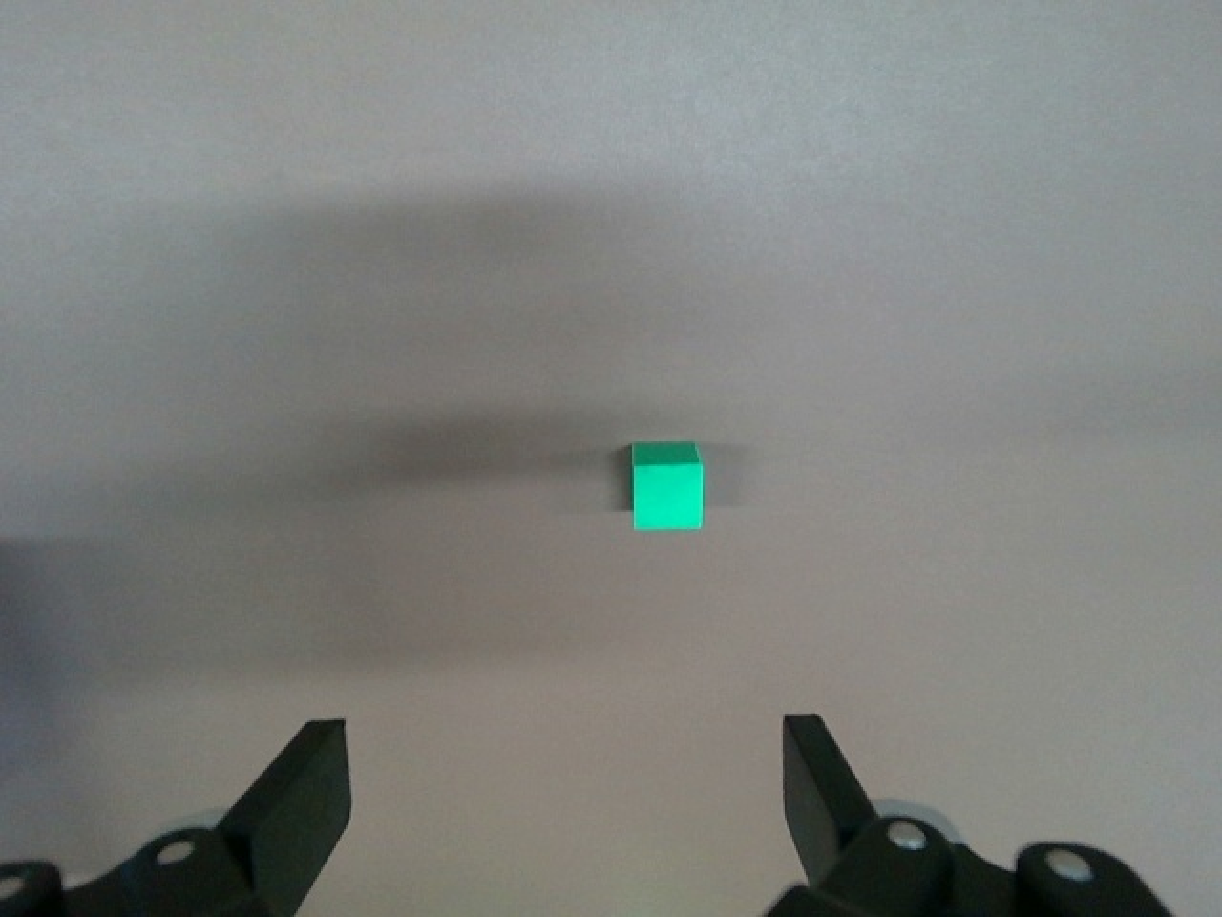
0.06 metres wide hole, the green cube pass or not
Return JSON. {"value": true}
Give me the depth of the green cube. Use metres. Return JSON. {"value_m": 0.372}
